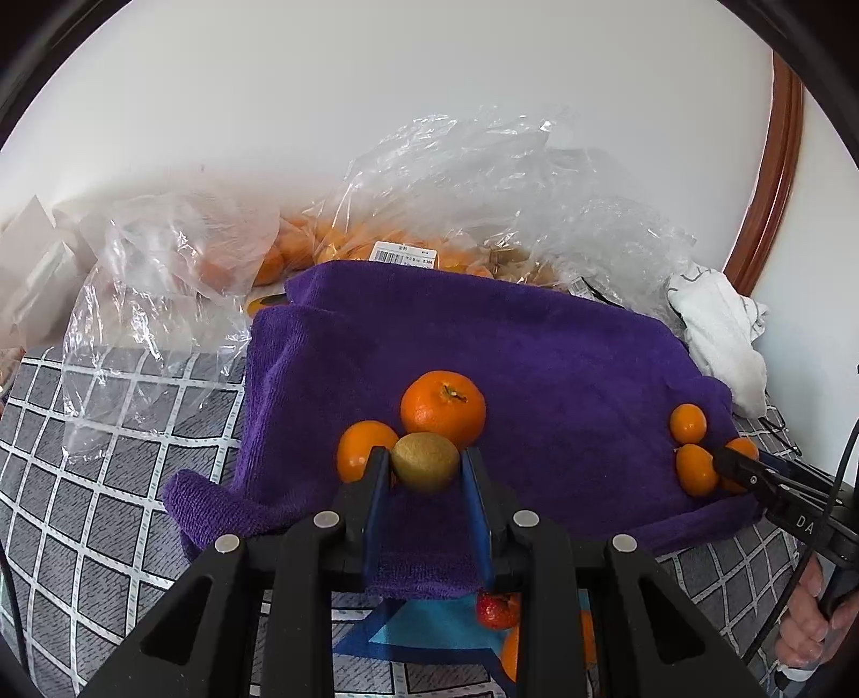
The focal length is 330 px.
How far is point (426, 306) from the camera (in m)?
0.245
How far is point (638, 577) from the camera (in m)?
0.051
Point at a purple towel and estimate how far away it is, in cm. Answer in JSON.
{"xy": [537, 365], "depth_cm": 23.8}
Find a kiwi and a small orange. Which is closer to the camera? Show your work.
Kiwi: at (423, 460), depth: about 11.2 cm
Small orange: at (358, 448), depth: about 13.5 cm
Compare the depths: 11.2 < 13.5
Answer: kiwi
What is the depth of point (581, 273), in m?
0.294
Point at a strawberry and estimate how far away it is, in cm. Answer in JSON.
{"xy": [496, 610], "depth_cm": 10.5}
